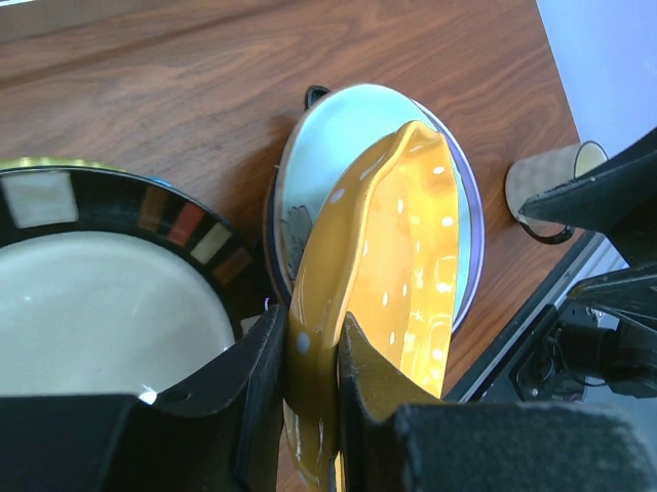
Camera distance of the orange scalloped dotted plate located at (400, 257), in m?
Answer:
That's 0.223 m.
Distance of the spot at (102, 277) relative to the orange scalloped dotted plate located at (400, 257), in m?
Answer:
About 0.163 m, straight-line.
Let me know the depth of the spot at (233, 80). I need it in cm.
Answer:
I'd estimate 30.4 cm.
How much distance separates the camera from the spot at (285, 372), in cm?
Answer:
That's 12.3 cm.
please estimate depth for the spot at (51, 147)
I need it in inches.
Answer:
Close to 9.5 in.
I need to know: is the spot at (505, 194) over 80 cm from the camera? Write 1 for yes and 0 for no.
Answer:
0
